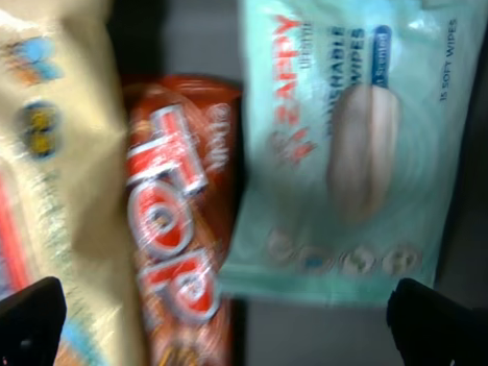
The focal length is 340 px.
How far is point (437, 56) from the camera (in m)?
0.098
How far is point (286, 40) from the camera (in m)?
0.101
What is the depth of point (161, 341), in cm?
15.2
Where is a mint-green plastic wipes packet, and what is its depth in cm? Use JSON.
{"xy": [362, 54], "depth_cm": 9.9}
